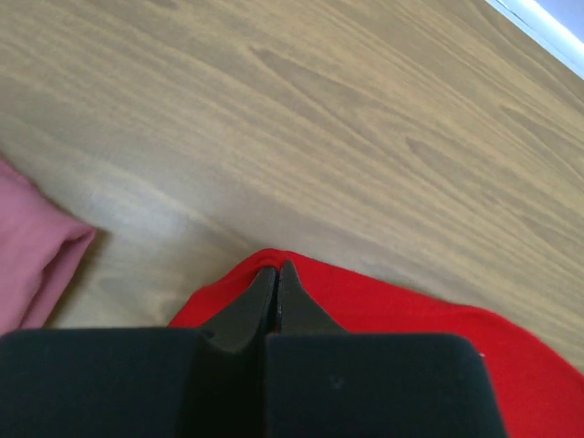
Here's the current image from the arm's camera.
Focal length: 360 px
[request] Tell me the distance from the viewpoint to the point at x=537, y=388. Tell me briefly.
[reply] 10 inches from the camera.
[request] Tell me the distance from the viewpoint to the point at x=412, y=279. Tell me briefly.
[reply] 10 inches from the camera.
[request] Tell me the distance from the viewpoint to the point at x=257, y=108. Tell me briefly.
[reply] 9 inches from the camera.
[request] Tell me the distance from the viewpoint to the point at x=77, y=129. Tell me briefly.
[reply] 8 inches from the camera.
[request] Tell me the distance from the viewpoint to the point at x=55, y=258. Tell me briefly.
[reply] 7 inches from the camera.
